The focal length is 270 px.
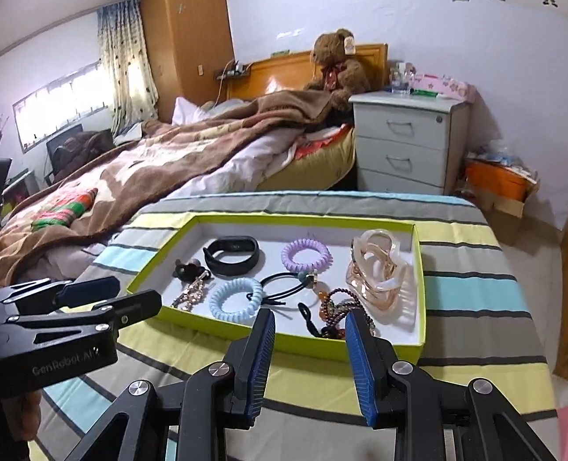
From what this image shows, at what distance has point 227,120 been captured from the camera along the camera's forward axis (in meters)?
1.30

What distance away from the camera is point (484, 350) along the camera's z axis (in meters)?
0.16

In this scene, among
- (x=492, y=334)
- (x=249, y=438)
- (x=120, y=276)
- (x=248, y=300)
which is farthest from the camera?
(x=120, y=276)

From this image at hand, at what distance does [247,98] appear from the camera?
78.47 inches

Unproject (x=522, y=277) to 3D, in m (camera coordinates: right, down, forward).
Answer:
(0.933, 0.168, 0.746)

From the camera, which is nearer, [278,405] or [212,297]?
[278,405]

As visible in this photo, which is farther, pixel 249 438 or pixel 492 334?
pixel 492 334

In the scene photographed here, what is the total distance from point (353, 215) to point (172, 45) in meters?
2.24

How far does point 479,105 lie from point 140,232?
1386mm

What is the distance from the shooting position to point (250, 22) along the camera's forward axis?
1706 millimetres

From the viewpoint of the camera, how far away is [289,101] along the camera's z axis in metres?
1.11

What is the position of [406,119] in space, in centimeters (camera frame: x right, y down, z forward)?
(42.5, -40.1, 83.6)

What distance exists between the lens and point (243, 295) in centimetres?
25.8

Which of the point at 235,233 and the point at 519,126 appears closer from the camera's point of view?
the point at 235,233

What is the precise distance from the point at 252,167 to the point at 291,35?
1.39 m

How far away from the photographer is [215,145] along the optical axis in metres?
1.02

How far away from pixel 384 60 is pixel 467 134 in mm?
542

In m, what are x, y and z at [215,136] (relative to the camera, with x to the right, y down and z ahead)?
(-0.329, -0.447, 1.212)

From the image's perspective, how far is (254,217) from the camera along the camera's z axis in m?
0.33

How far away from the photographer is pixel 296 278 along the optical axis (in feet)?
0.88

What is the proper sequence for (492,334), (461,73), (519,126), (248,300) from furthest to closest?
1. (461,73)
2. (519,126)
3. (248,300)
4. (492,334)

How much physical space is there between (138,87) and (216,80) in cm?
91.8

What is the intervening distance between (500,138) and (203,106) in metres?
2.03
